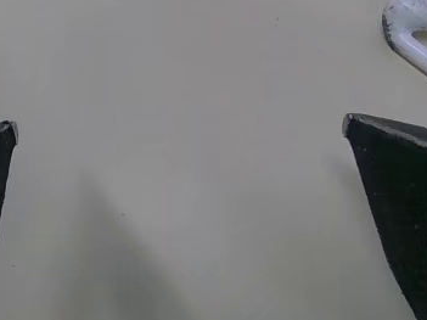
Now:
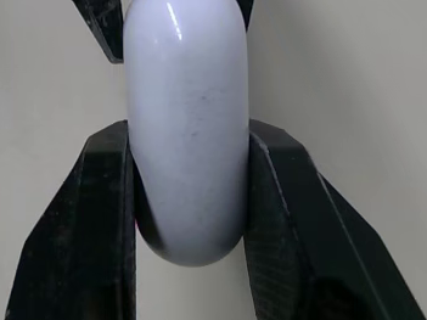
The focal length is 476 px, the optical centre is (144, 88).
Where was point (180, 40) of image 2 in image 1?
out of view
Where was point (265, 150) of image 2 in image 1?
on the gripper
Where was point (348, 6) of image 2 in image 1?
out of view
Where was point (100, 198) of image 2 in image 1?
on the gripper
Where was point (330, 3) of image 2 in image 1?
out of view
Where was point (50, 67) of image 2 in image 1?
out of view
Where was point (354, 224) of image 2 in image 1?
on the gripper
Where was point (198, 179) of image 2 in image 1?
out of view
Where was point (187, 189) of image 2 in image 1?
out of view
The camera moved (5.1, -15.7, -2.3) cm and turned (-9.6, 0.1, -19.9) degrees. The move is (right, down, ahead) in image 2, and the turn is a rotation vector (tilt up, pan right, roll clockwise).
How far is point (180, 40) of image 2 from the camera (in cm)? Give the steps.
Same point in image 1: out of view, so can't triangulate
Depth ≈ 7.0 cm
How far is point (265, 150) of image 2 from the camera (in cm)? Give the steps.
Same point in image 1: it moves with the camera, so can't triangulate
Depth ≈ 7.3 cm
